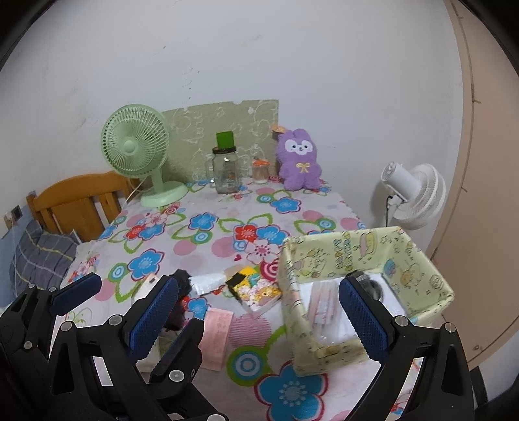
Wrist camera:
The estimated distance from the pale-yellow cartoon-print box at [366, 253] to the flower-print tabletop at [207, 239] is 30.8cm.
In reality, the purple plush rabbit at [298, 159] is 13.2cm wide.
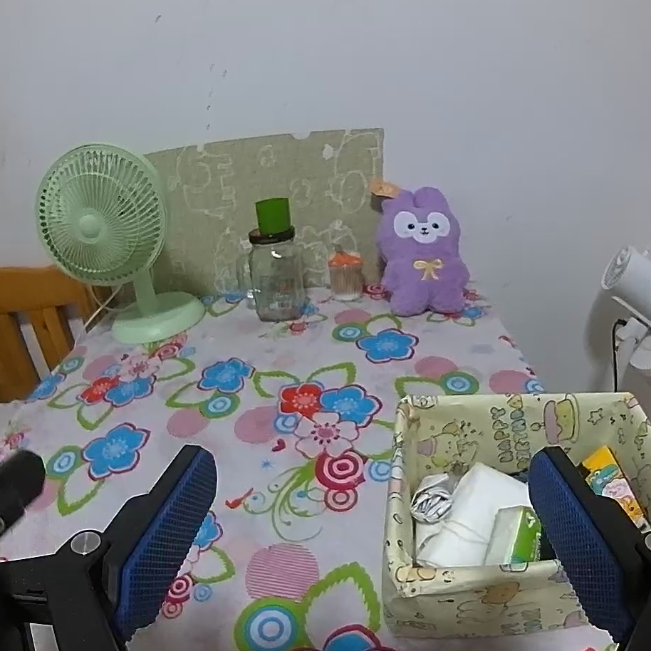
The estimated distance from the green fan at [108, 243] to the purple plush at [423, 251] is 46.5cm.
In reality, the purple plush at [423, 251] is 12.6cm wide.
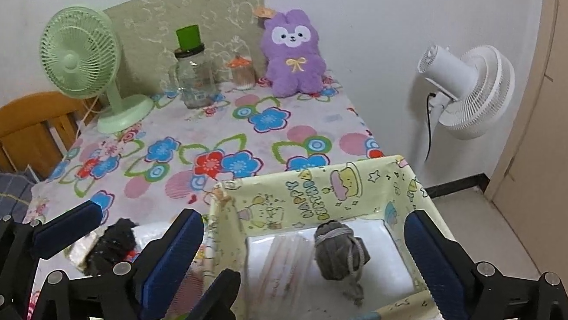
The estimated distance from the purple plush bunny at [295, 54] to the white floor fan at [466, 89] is 45.5cm.
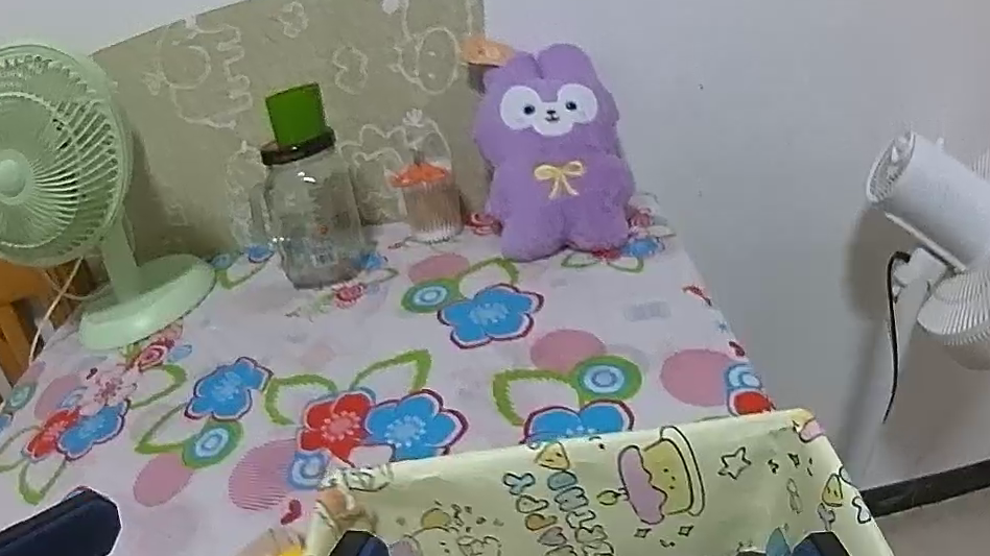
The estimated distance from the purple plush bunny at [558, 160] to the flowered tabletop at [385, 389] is 25.9cm.
